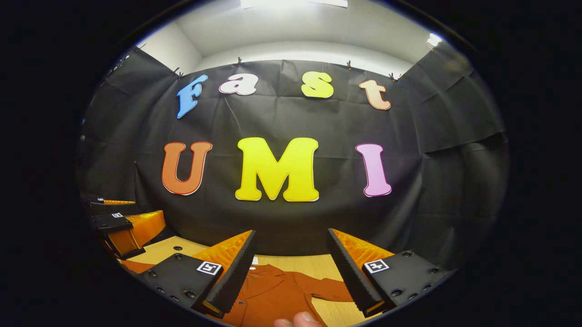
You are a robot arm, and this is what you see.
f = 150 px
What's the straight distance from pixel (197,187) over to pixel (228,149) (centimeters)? 25.5 cm or so.
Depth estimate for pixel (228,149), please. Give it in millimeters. Estimated at 622 mm.
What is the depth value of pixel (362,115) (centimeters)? It's about 71.0 cm away.
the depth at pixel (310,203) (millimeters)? About 592 mm from the camera.
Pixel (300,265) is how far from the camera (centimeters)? Estimated at 51.8 cm.
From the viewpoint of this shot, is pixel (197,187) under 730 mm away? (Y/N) Y
